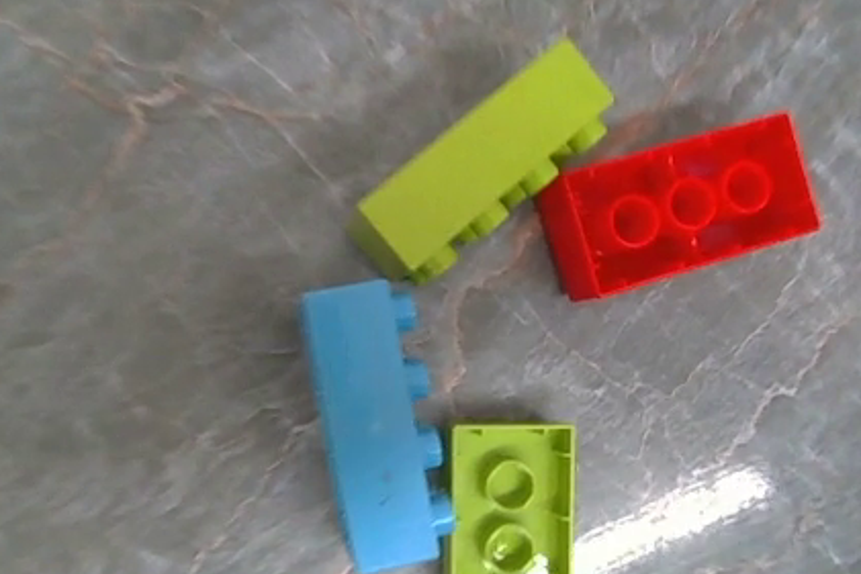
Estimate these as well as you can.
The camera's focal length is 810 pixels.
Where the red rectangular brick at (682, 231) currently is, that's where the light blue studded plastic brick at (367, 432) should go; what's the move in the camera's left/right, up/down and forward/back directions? Right by 0.078 m; up by 0.047 m; forward by 0.025 m.
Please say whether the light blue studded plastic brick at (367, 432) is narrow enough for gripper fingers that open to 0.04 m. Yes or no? Yes.
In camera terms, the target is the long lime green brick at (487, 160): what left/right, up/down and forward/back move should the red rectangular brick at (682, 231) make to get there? Left by 0.051 m; up by 0.013 m; back by 0.020 m.
